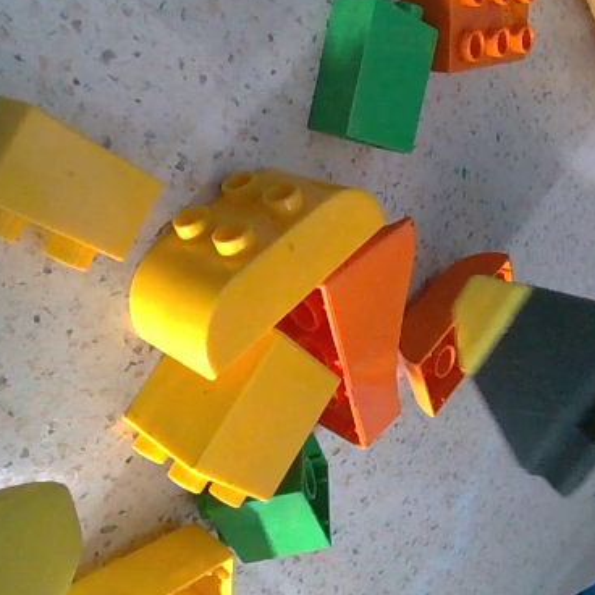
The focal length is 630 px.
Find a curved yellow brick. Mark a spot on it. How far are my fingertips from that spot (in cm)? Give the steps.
Where the fingertips would meet: pixel (385, 518), depth ~ 9.3 cm
Curved yellow brick: pixel (248, 264), depth ~ 13.8 cm
Forward = object depth - fingertip depth = 13.8 - 9.3 = 4.5 cm
Right of the fingertips ~ -2.9 cm
Down from the fingertips ~ -3.9 cm
Total distance = sqrt(forward**2 + right**2 + down**2) = sqrt(4.5**2 + (-2.9)**2 + (-3.9)**2) = 6.6 cm
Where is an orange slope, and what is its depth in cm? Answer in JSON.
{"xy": [364, 329], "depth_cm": 17.7}
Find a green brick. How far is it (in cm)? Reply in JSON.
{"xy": [374, 54], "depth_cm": 17.2}
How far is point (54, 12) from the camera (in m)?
0.123
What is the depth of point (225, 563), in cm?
17.1
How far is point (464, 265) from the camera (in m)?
0.254
